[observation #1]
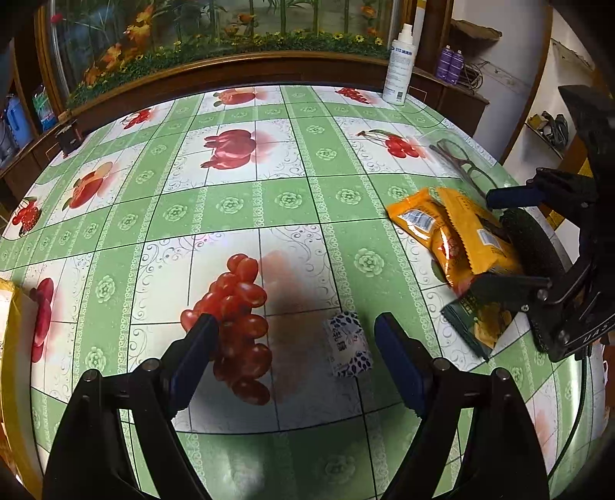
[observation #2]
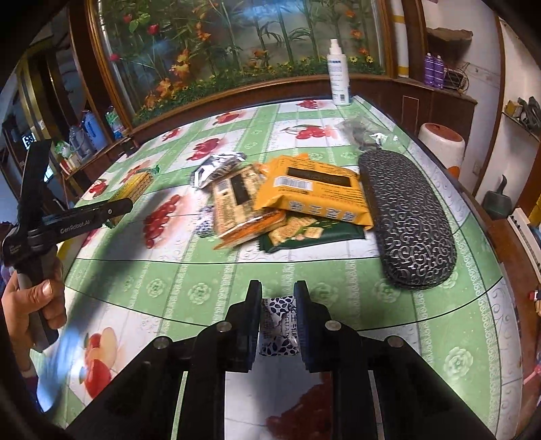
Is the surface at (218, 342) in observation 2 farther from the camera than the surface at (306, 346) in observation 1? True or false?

False.

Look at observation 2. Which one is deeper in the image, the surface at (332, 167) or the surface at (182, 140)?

The surface at (182, 140).

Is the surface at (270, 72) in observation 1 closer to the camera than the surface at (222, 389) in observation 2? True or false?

False.

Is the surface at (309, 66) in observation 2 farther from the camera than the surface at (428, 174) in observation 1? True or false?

True.

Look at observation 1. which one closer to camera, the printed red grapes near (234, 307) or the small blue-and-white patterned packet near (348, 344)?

The small blue-and-white patterned packet.

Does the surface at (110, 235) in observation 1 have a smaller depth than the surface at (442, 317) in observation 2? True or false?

False.

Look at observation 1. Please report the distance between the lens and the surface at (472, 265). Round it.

Approximately 12 cm.

